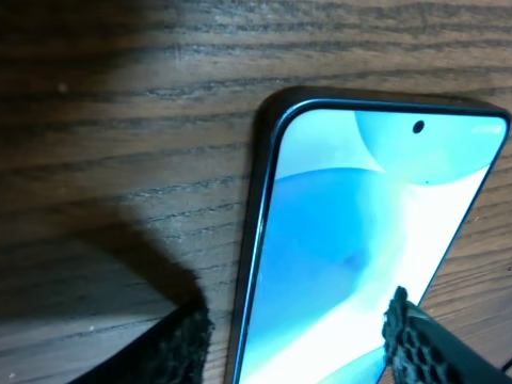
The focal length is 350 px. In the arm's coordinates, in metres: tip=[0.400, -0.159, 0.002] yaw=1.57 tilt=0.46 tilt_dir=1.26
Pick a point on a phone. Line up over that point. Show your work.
Phone: pixel (376, 159)
Going straight down, the gripper lands at: (291, 303)
Gap right in the image ≈ 0.022 m
Gap up in the image ≈ 0.041 m
Image right, in the arm's axes = (cos(yaw), sin(yaw)) = (cos(1.57), sin(1.57)) = (0.001, 1.000)
Image up, in the arm's axes = (-sin(yaw), cos(yaw)) = (-1.000, 0.001)
Move = gap right * image right + gap up * image up = 0.022 * (0.001, 1.000) + 0.041 * (-1.000, 0.001) = (-0.041, 0.022) m
Target = tip + move = (0.400, -0.159) + (-0.041, 0.022) = (0.359, -0.137) m
Distance to move = sqrt((-0.041)^2 + 0.022^2) = 0.047 m
Already lined up (within 0.02 m)? 0.047 >= 0.02, so no
